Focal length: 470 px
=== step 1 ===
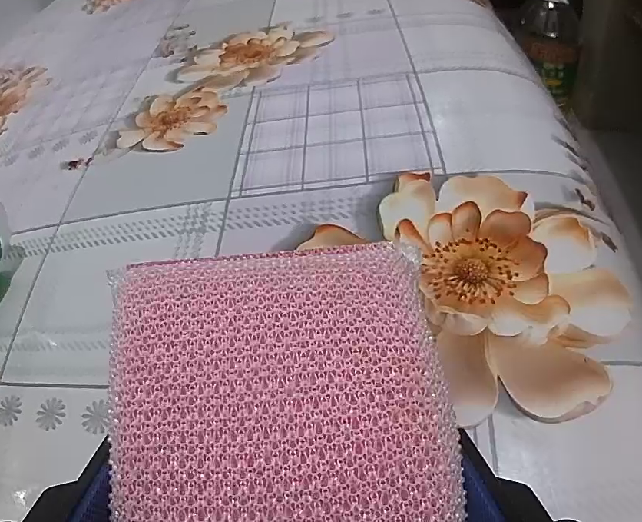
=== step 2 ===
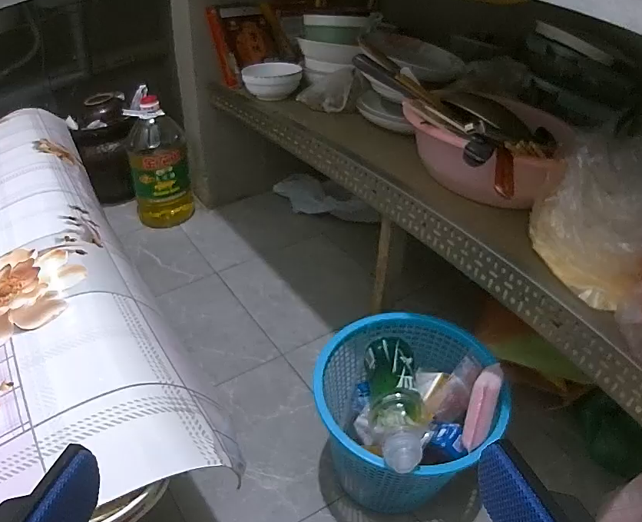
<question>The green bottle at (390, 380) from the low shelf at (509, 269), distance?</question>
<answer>The actual distance between the green bottle at (390, 380) and the low shelf at (509, 269) is close to 7.7 inches.</answer>
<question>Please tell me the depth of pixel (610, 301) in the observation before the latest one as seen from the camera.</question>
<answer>Judging by eye, pixel (610, 301) in the observation before the latest one is 6.1 inches from the camera.</answer>
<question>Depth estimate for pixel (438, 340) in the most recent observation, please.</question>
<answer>The distance between the lens and pixel (438, 340) in the most recent observation is 25.7 inches.</answer>
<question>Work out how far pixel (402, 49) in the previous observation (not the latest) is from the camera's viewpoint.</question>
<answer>The camera sees pixel (402, 49) in the previous observation (not the latest) at a depth of 11.5 inches.</answer>
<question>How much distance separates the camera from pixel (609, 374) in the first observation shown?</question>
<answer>The depth of pixel (609, 374) in the first observation shown is 5.4 inches.</answer>
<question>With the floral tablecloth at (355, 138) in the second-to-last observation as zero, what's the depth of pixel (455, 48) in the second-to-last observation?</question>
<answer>The depth offset of pixel (455, 48) in the second-to-last observation relative to the floral tablecloth at (355, 138) in the second-to-last observation is 2.1 inches.</answer>
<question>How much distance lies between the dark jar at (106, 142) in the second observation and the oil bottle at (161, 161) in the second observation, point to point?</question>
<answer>The dark jar at (106, 142) in the second observation and the oil bottle at (161, 161) in the second observation are 8.8 inches apart.</answer>
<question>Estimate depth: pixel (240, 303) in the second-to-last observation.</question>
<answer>The estimated depth of pixel (240, 303) in the second-to-last observation from the camera is 4.3 inches.</answer>
